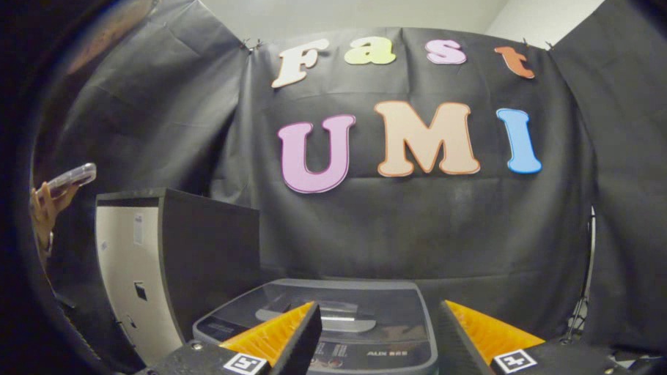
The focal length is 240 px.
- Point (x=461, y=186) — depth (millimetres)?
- In camera coordinates, point (x=461, y=186) has a depth of 664 millimetres.
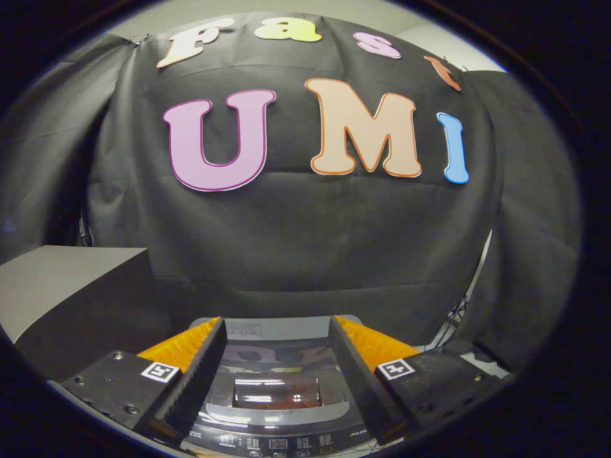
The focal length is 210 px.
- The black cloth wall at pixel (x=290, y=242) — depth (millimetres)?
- In camera coordinates, the black cloth wall at pixel (x=290, y=242) has a depth of 516 millimetres.
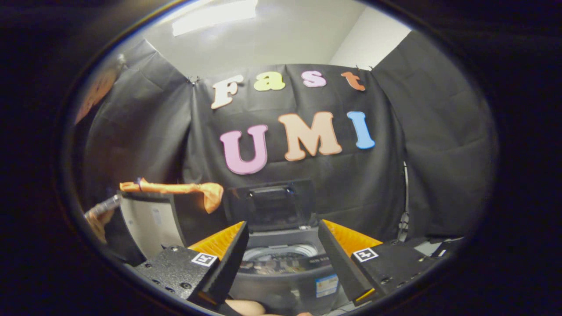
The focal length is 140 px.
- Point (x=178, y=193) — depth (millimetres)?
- In camera coordinates, point (x=178, y=193) has a depth of 265 millimetres.
